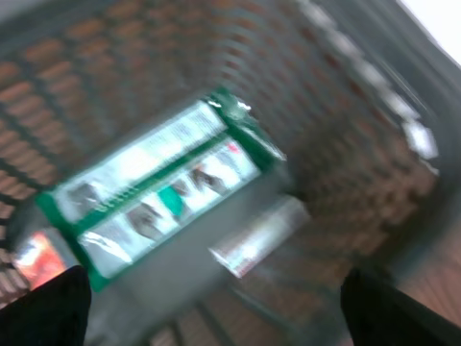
If the gripper closed right now aiming at the orange scrap at column 34, row 259, on which side of the orange scrap at column 34, row 259, from the camera's view, would the gripper close, left or right? -> Right.
If a printed copy of the photo were rotated by 180 degrees once, where would the green-and-white packet at column 159, row 183 be, left or right? -> Right.
A vertical line sweeps across the photo from left to right. Which does it reach last, the green-and-white packet at column 159, row 183 or the orange scrap at column 34, row 259? -> The green-and-white packet.
